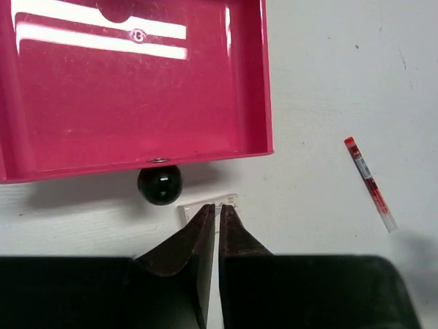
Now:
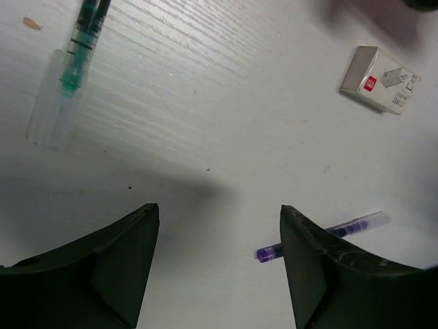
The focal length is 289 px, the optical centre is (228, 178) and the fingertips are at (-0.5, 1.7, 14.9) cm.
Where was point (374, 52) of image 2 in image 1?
[183, 208]
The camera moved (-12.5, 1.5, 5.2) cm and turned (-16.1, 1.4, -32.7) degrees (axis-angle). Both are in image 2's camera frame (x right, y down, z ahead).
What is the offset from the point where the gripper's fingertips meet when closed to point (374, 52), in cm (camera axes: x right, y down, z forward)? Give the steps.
In image 1: (183, 208)
Lens distortion: small
With the camera's turn undone = (183, 208) rotated by (16.1, -1.4, 32.7) degrees = (189, 98)
Shift in x = 189 − 374 = -185 px
Pixels from centre = 189 − 228 = -39 px
Depth = (focal length × move right − pixels from centre × move ahead) / shift = (289 × (-12.5) − (-39) × 5.2) / (-185) = (-3612.5 − (-202.8)) / (-185) = -3409.7 / (-185) = 18.4 cm
Right of the camera ≈ 9.5 cm
Down from the camera ≈ -8.2 cm
Offset = (right, down, depth) − fingertips = (9.5, -8.2, 18.4) − (-0.5, 1.7, 14.9) = (10.0, -9.9, 3.5) cm
If I closed now, would that point be between the fingertips? no
